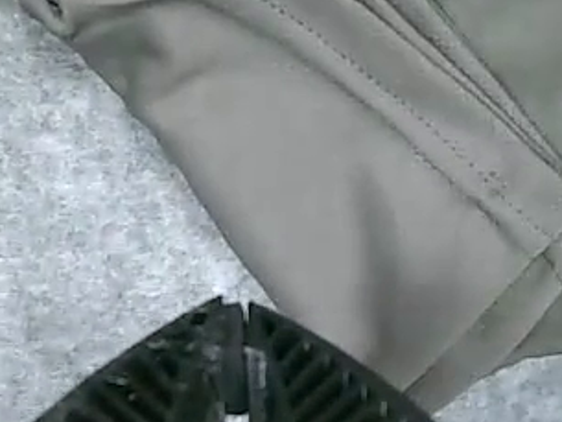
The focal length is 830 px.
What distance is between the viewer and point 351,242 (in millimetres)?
212

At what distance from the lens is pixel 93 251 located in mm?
220

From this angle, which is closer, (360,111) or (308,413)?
(308,413)

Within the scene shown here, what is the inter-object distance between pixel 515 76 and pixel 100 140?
0.332ft

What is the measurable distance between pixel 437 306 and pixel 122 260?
0.083 metres

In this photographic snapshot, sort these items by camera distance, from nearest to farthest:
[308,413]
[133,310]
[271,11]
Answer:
[308,413], [271,11], [133,310]

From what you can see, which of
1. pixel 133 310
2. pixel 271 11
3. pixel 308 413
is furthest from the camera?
pixel 133 310

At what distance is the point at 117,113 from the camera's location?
0.204 meters

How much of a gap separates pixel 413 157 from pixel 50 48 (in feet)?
0.295

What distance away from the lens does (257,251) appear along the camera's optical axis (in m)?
0.213

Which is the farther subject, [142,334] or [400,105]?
[142,334]

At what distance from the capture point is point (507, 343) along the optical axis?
222 mm

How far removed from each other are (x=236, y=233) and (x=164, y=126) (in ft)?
0.106

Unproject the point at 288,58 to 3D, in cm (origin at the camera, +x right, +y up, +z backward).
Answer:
(0.2, 3.6, -19.5)

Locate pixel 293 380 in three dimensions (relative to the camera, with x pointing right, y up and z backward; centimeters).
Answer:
(0.2, -2.3, -11.4)

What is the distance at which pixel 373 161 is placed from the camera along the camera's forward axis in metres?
0.205

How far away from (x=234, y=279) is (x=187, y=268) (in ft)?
0.043

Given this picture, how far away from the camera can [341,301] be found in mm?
216

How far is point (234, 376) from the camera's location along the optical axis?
0.123 m

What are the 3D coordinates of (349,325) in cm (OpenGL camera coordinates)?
(1.8, -3.0, -21.7)

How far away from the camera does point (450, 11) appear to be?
0.631 feet

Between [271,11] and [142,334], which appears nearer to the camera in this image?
[271,11]
